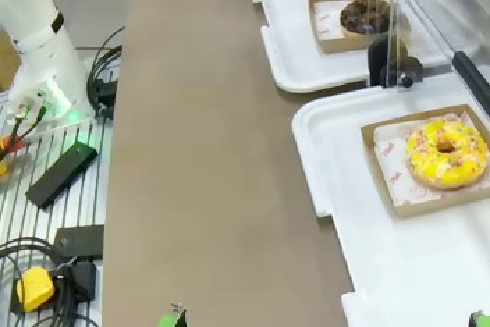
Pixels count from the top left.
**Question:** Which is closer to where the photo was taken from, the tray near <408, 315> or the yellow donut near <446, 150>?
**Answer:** tray

